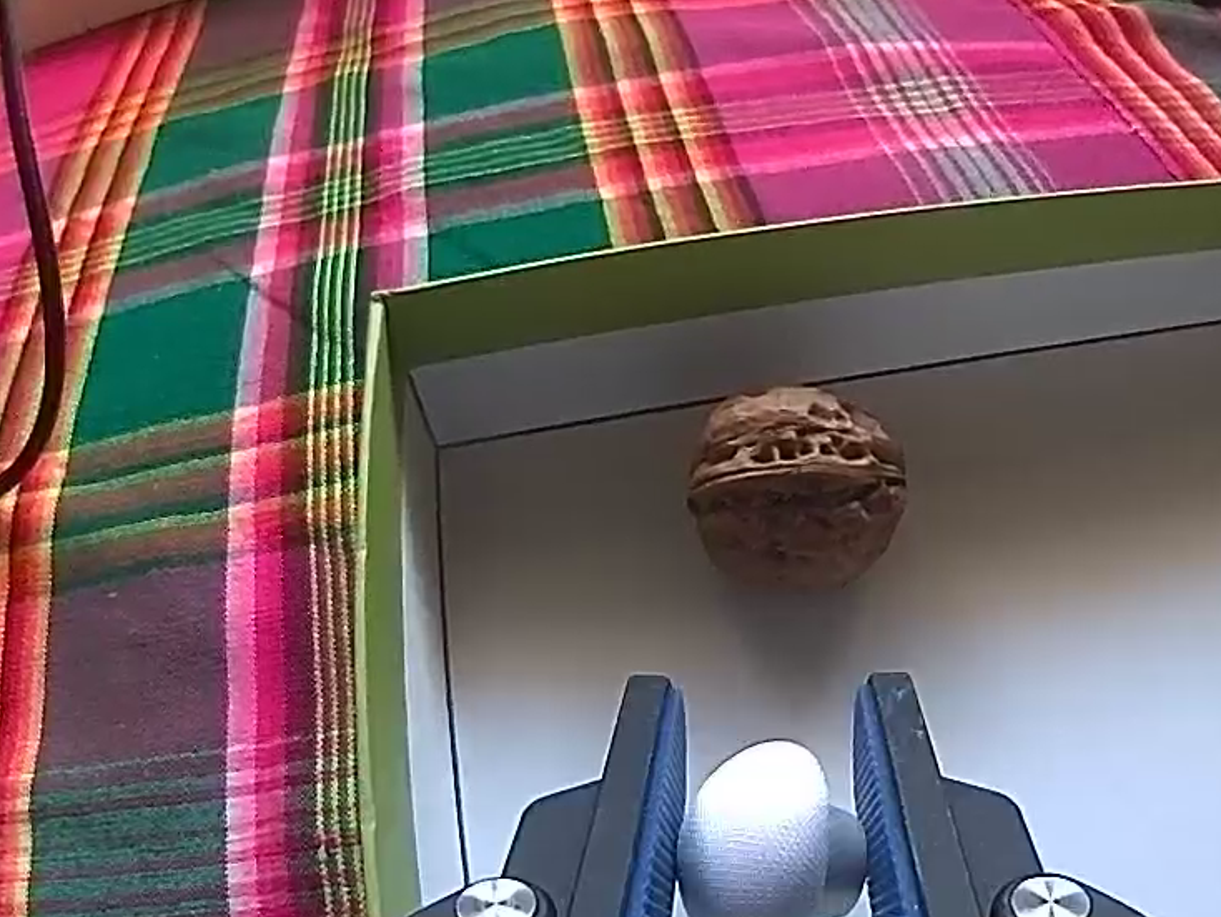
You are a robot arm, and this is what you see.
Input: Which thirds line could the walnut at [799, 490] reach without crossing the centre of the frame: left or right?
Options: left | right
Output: right
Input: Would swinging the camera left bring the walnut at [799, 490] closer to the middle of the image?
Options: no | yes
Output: no
